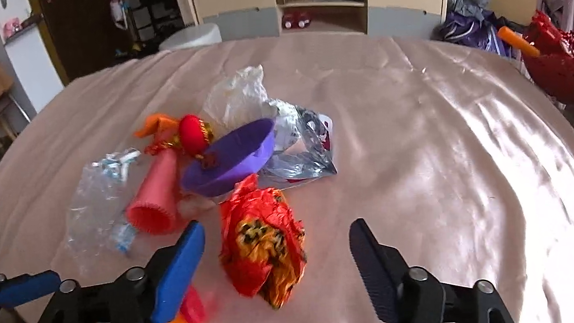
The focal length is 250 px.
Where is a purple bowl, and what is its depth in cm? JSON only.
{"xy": [251, 141], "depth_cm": 16.6}
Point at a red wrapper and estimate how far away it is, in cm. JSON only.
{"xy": [271, 275], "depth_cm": 10.8}
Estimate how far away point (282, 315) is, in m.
0.121
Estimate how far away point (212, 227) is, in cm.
16.7
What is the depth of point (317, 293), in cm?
12.8
